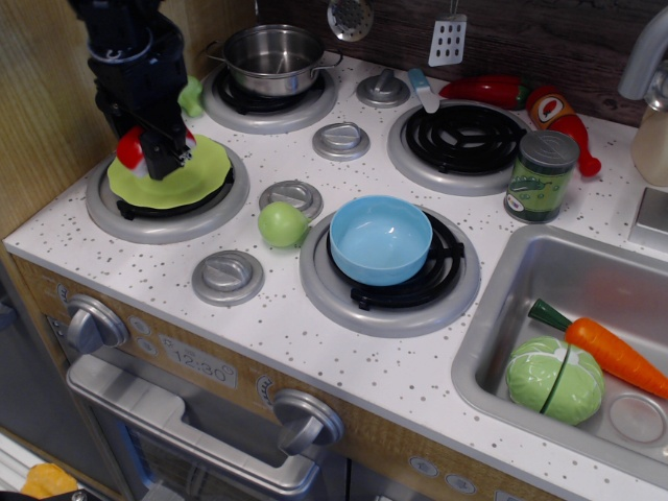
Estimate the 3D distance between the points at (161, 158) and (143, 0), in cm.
11.2
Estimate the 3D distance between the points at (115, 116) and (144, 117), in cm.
5.2
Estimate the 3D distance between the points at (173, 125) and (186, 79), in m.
0.042
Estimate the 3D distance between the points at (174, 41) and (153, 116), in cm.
5.1
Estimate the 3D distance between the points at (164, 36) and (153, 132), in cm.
6.6
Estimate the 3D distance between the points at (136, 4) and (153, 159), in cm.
11.3
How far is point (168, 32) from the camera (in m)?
0.403
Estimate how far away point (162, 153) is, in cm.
44.1
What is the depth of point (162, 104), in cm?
42.9
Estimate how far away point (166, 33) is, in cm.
40.3
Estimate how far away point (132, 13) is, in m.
0.370
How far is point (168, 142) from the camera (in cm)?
43.5
